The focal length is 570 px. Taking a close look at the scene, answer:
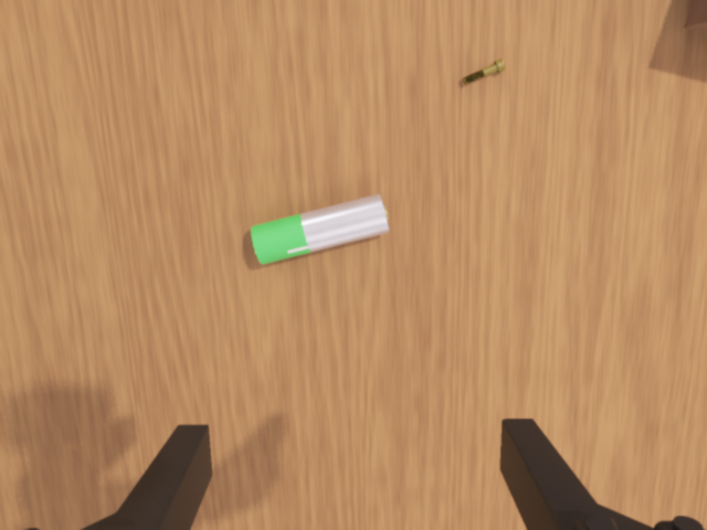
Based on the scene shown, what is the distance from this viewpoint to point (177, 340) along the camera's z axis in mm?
327

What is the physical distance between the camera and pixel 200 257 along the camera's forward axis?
0.315 m

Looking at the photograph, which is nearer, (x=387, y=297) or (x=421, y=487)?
(x=387, y=297)

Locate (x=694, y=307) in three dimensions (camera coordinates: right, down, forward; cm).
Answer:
(19.6, 2.4, 32.8)

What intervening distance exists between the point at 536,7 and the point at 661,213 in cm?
13.1

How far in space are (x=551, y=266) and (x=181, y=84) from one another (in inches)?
8.75

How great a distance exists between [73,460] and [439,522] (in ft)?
0.749

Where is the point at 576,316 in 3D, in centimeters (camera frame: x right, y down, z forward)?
(12.8, 3.0, 32.8)

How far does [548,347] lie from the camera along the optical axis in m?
0.333

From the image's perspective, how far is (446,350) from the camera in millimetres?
332

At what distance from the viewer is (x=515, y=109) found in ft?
0.982

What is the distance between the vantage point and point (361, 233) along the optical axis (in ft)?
0.965

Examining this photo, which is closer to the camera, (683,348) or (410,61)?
(410,61)

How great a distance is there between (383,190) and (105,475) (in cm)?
24.1

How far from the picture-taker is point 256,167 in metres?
0.304

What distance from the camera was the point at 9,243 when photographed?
1.020 ft

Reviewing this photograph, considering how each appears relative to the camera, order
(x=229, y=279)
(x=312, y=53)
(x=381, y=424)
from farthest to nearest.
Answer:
(x=381, y=424) → (x=229, y=279) → (x=312, y=53)

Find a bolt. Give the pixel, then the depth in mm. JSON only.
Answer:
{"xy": [485, 72], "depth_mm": 289}

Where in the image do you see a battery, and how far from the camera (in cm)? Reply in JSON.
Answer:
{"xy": [319, 229], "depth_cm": 29.1}
